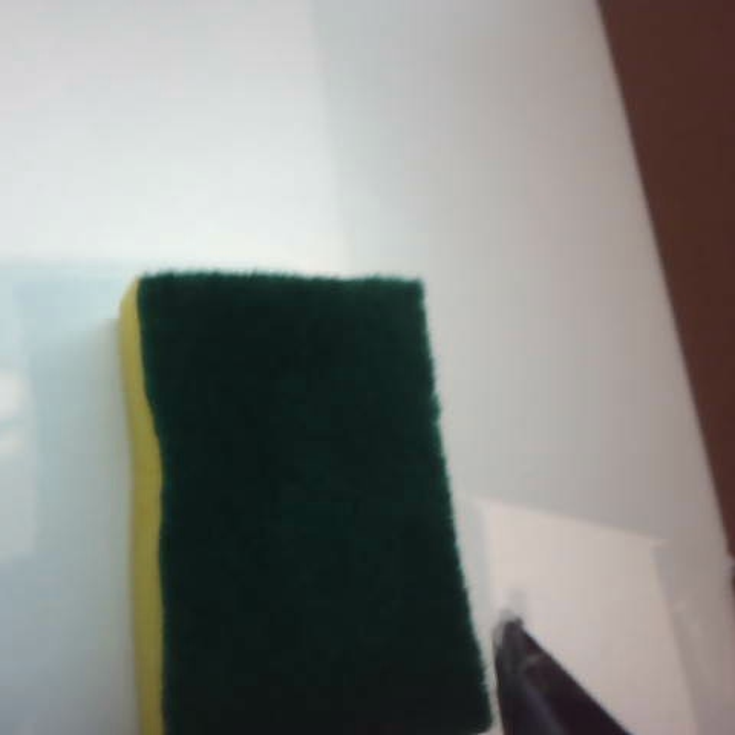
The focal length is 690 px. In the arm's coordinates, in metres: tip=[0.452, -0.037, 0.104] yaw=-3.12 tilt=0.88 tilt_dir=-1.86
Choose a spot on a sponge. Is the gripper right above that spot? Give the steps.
Sponge: pixel (300, 604)
Where the gripper would land: (170, 633)
Gap right in the picture ≈ 0.027 m
Gap up in the picture ≈ 0.006 m
Picture right, in the arm's axes = (cos(yaw), sin(yaw)) = (cos(-3.12), sin(-3.12)) = (-1.000, -0.022)
Picture up, in the arm's axes = (-sin(yaw), cos(yaw)) = (0.022, -1.000)
Move = gap right · picture right + gap up · picture up = 0.027 · (-1.000, -0.022) + 0.006 · (0.022, -1.000) = (-0.027, -0.007) m
New position = tip + move = (0.452, -0.037) + (-0.027, -0.007) = (0.425, -0.044) m
Distance to move = √((-0.027)² + (-0.007)²) = 0.028 m
Lined up (within 0.02 m)? 0.028 ≥ 0.02, so no
